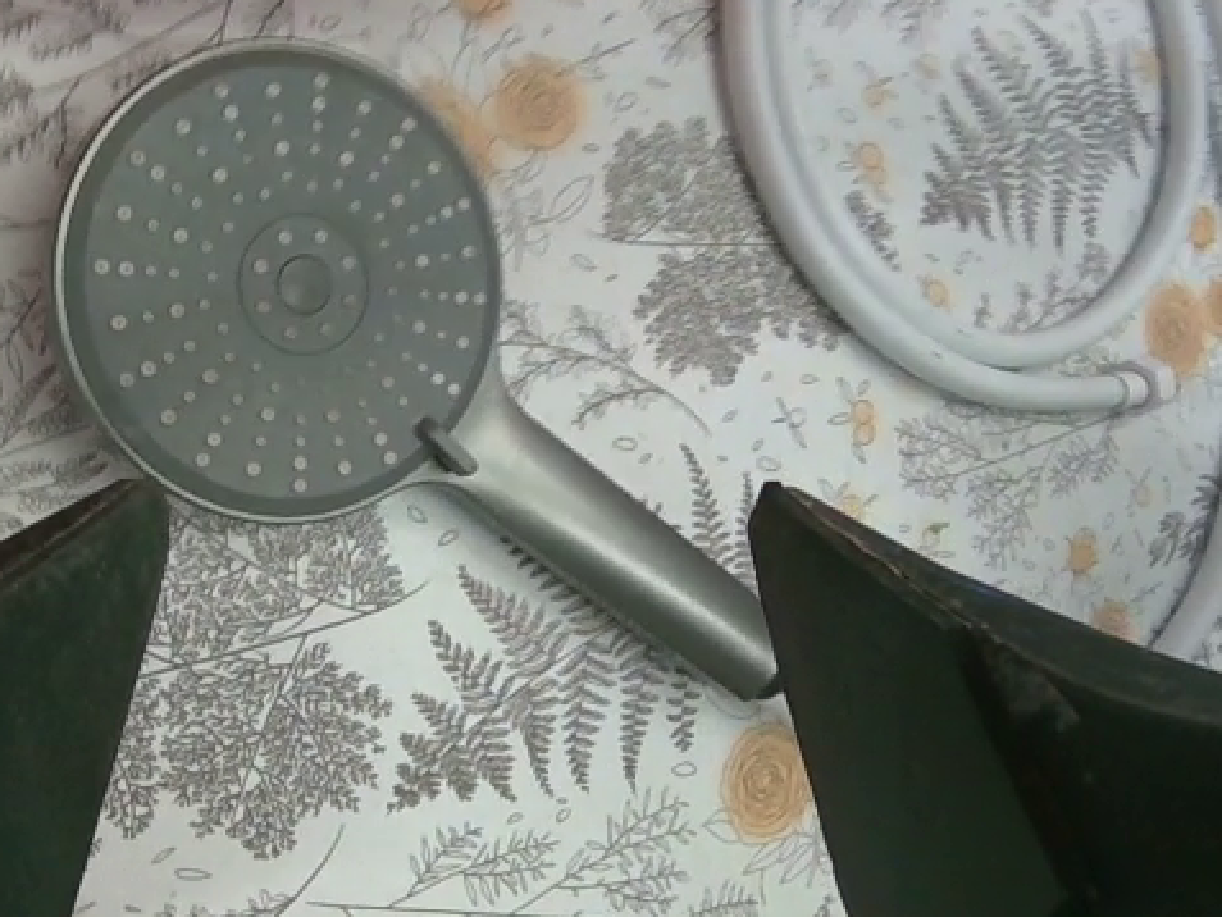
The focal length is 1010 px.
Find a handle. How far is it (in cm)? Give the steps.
Position in the image: (536, 490)
Edge pixels: (576, 585), (643, 507)
Span in the image = √((643 - 576)² + (585 - 507)²) = 103 px
Real span ≈ 3.1 cm
Depth = focal length · real span / span in the image = 1010 · 3.1 / 103 = 30.4 cm
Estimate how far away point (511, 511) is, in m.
0.28
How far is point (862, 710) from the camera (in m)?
0.11
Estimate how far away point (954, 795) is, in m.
0.09
